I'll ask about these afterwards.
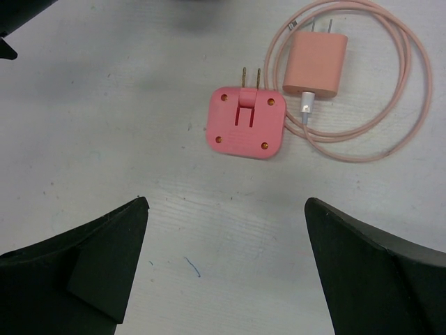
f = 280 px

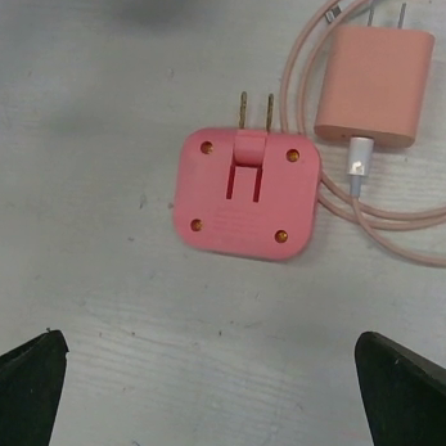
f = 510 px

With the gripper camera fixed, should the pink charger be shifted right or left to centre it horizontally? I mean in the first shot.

left

